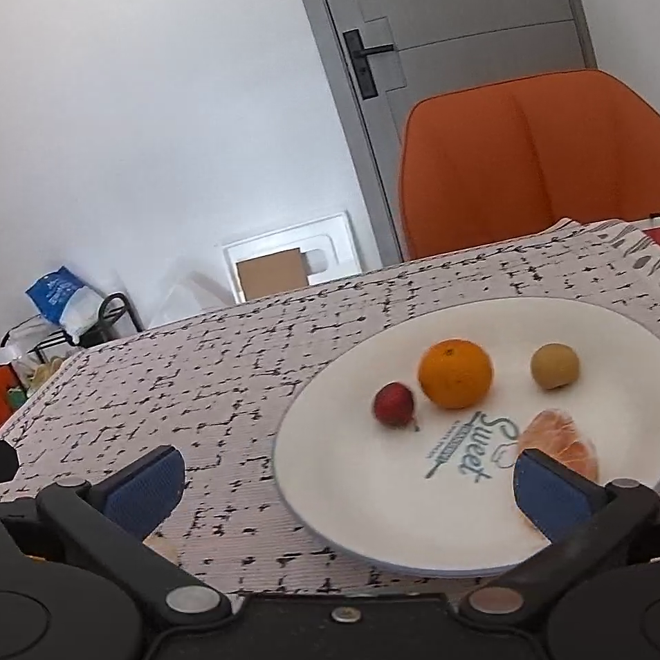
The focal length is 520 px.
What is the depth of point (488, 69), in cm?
146.2
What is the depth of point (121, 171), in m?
1.723
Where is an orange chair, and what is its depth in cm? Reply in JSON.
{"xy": [546, 162], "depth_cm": 73.5}
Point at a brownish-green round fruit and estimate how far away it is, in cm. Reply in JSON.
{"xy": [555, 366], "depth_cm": 26.6}
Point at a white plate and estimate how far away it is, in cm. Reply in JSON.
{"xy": [643, 355], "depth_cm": 23.2}
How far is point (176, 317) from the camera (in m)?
1.728
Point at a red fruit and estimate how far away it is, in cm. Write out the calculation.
Position in the image: (394, 404)
Edge pixels: (393, 382), (393, 428)
Size in pixels = 428 - 382 = 46 px
Actual size ≈ 2.6 cm
Depth = focal length × actual size / size in pixels = 520 × 2.6 / 46 = 29.4 cm
